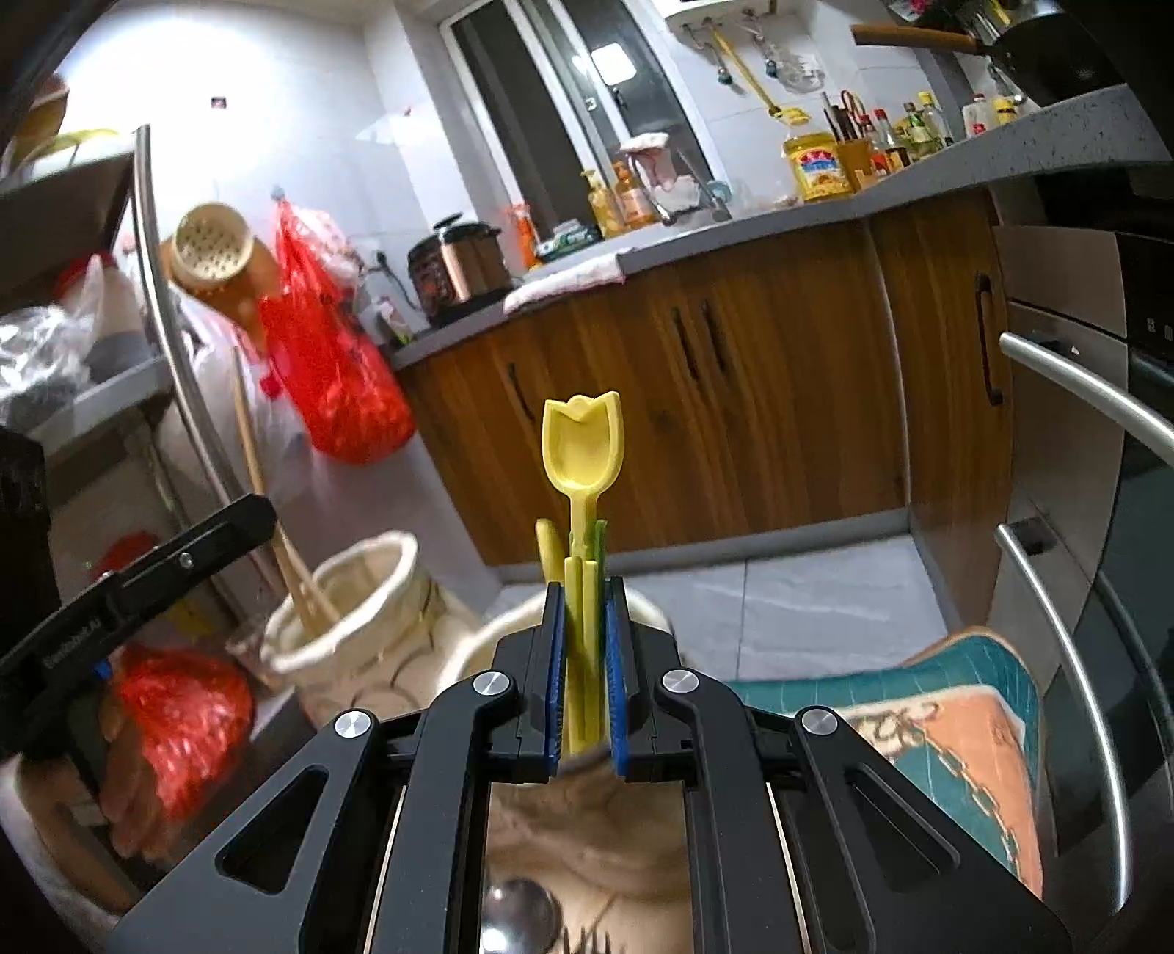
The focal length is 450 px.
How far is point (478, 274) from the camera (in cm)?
110.3
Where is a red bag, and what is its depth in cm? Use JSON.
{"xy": [352, 405], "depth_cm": 87.2}
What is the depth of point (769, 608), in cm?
93.7
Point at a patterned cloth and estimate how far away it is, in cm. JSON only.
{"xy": [927, 700], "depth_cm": 15.8}
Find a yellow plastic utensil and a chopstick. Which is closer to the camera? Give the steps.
Yellow plastic utensil: pixel (585, 428), depth ≈ 12.9 cm
Chopstick: pixel (312, 610), depth ≈ 16.8 cm
Comparison: 12.9 < 16.8
Closer: yellow plastic utensil
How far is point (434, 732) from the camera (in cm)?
6.5
